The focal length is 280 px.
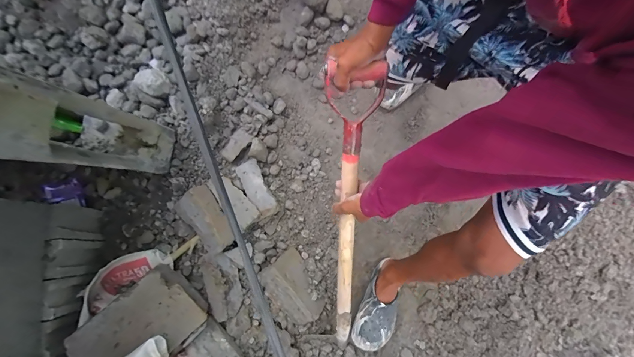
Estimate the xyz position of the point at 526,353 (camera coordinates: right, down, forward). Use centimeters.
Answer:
(58.6, 48.8, 78.7)

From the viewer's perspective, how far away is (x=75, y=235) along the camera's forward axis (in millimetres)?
814

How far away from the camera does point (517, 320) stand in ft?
2.672

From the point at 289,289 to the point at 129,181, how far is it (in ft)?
2.173

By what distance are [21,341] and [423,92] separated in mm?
1353

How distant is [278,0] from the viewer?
1.130m

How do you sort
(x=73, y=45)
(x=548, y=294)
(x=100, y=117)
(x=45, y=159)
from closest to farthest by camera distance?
(x=45, y=159) → (x=100, y=117) → (x=548, y=294) → (x=73, y=45)

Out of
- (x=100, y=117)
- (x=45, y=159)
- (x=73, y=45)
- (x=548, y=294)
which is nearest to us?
(x=45, y=159)

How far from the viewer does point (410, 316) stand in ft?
2.960

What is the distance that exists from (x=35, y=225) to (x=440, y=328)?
1163mm

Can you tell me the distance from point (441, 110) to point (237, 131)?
744 millimetres

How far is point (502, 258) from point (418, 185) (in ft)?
0.557

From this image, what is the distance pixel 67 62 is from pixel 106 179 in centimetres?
43.0

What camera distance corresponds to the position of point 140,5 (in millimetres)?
1068

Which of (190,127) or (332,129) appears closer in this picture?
(190,127)

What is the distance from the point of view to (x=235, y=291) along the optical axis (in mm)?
891

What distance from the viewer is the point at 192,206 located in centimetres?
84.5

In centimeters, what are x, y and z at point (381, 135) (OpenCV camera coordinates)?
(23.7, -15.8, 103.5)

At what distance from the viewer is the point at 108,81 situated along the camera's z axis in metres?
0.966

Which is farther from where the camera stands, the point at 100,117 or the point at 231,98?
the point at 231,98

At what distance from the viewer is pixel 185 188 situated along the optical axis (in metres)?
0.916

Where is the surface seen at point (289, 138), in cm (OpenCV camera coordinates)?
(-10.2, -15.1, 105.1)
